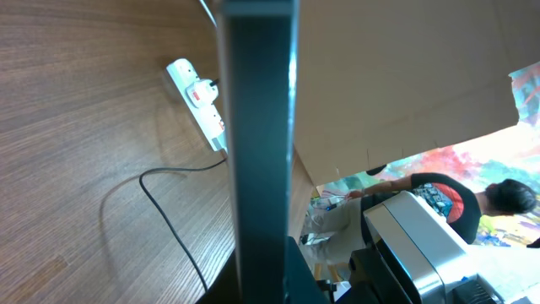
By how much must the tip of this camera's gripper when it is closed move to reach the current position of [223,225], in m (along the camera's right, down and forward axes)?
(-0.094, 0.113, 0.456)

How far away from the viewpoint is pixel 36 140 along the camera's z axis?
1.053 ft

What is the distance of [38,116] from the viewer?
1.085 feet

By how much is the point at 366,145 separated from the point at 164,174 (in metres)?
0.683

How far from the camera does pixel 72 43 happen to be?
399 mm

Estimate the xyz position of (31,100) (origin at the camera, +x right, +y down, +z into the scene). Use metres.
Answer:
(-0.291, -0.064, 0.330)

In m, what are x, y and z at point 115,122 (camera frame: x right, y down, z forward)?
(-0.238, -0.047, 0.417)

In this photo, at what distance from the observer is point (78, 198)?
13.38 inches

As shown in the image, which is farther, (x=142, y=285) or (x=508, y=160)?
(x=508, y=160)

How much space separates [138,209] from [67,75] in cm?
21.3

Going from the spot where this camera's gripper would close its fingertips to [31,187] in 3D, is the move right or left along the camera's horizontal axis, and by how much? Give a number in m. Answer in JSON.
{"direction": "left", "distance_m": 0.266}

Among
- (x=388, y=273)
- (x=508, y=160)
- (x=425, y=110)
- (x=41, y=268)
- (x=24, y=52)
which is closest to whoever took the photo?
(x=388, y=273)

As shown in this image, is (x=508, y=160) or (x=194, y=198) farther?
(x=508, y=160)

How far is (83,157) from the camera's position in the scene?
1.187 feet

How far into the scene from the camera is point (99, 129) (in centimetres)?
39.2

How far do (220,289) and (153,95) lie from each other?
0.507 meters

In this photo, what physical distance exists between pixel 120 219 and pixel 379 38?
761 mm

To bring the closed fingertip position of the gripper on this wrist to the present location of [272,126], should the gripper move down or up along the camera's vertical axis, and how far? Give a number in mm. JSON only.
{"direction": "up", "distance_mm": 38}

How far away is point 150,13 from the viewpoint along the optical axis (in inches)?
22.28

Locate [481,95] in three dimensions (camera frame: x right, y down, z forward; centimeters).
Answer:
(58.9, -15.9, 75.5)

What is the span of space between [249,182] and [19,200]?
0.362 meters

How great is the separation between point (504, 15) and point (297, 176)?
697 mm

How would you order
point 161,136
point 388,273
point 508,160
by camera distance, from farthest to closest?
point 508,160 → point 161,136 → point 388,273

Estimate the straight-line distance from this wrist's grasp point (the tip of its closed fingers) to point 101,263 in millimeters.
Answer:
339

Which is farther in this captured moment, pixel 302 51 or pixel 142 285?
pixel 302 51

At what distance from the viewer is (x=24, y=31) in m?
0.348

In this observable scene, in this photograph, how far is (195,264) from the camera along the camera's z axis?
459mm
